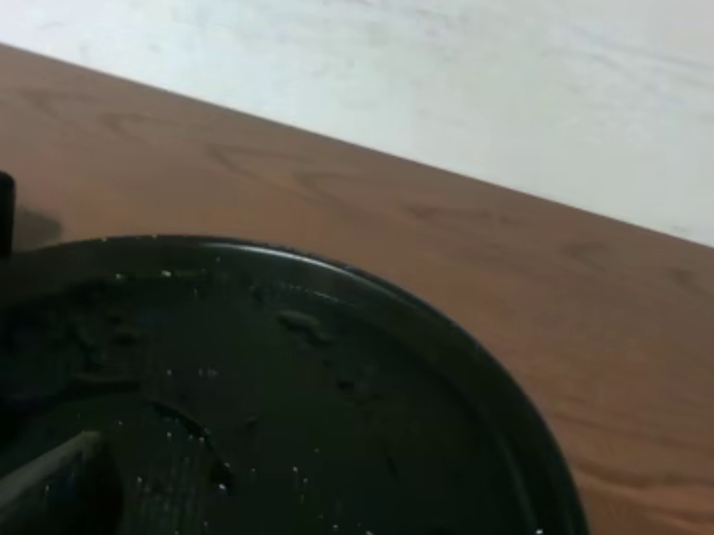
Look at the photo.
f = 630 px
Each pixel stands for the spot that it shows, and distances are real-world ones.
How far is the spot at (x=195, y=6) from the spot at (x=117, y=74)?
~13.3 centimeters
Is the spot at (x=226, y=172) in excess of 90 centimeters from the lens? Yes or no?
No
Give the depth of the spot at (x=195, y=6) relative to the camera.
~64.2 centimeters
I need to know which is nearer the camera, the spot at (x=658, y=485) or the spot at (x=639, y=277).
The spot at (x=658, y=485)
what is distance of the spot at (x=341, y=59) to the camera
~61.1 centimeters
